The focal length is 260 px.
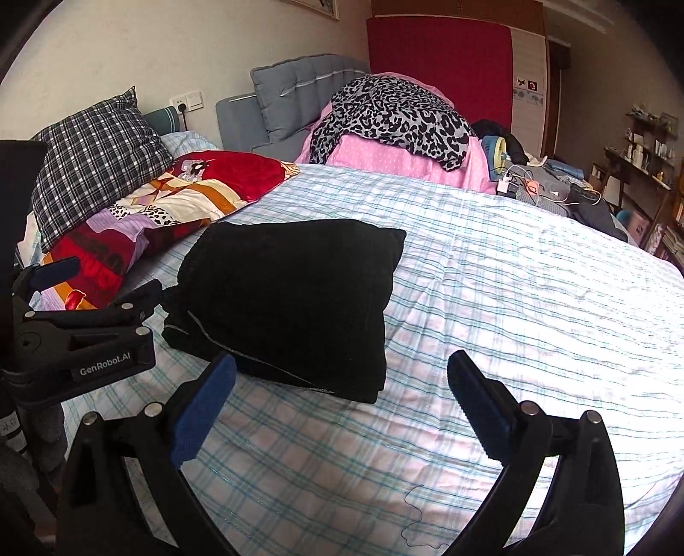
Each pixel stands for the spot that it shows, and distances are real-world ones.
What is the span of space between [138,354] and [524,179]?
1.57 m

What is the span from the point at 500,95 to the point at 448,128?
8.723 ft

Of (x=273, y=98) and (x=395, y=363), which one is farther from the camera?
(x=273, y=98)

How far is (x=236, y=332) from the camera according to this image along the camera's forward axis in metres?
0.25

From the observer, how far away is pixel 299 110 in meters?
1.25

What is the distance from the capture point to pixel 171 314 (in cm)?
28.0

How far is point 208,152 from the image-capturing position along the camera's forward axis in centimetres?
67.8

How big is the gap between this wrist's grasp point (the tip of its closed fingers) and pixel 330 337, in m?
0.11

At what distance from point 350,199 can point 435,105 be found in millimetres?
700

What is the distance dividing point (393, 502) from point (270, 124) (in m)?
1.46

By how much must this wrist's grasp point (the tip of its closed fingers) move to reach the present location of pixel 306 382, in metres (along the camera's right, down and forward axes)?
(-0.032, 0.062, 0.110)

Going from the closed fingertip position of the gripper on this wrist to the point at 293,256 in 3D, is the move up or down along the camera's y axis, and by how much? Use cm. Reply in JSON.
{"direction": "up", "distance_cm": 6.4}

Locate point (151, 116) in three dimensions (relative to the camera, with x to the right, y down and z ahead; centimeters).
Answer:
(-71.0, -62.2, 67.1)

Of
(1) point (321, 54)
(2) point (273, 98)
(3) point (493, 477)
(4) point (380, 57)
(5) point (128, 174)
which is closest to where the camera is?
(3) point (493, 477)

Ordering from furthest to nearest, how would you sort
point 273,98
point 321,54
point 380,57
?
point 380,57 > point 321,54 > point 273,98

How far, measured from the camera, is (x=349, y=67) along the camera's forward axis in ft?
5.51

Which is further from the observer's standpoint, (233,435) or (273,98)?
(273,98)

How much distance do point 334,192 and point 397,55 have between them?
10.855 feet

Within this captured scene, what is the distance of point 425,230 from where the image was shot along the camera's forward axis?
0.48 m

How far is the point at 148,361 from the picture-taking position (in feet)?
0.33

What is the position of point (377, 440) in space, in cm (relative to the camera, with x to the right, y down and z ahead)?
(3.5, 14.6, 20.8)

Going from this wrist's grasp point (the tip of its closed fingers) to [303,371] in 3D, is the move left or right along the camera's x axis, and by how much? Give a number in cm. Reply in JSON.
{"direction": "left", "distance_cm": 3.4}

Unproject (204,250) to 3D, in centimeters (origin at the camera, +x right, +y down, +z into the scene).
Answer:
(-17.0, -3.8, 30.7)

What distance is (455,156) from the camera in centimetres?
79.9

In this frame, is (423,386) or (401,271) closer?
(423,386)

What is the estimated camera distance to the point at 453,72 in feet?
7.37

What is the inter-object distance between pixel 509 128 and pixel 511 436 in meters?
3.62
